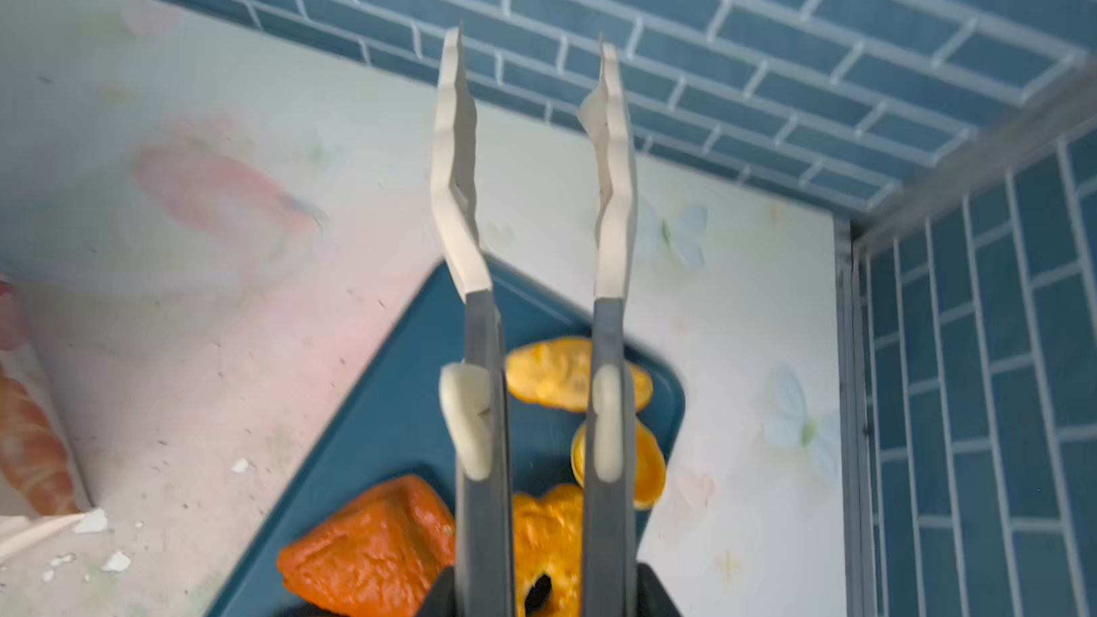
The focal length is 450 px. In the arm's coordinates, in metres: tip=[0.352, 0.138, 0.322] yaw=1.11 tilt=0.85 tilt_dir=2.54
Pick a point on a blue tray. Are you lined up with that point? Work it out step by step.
Blue tray: at (382, 439)
Where the gripper would land if it went straight down: (534, 589)
Error right in the image ≈ -0.080 m
Error up in the image ≈ 0.072 m
Image right, in the arm's axes = (cos(yaw), sin(yaw)) = (cos(1.11), sin(1.11)) = (0.445, 0.896)
Image up, in the arm's axes = (-sin(yaw), cos(yaw)) = (-0.896, 0.445)
Move = error right × image right + error up × image up = -0.080 × (0.445, 0.896) + 0.072 × (-0.896, 0.445) = (-0.100, -0.040) m
Goal = tip + move = (0.352, 0.138) + (-0.100, -0.040) = (0.252, 0.098) m
Distance to move = √((-0.100)² + (-0.040)²) = 0.108 m
Lined up (within 0.02 m)? 0.108 ≥ 0.02, so no
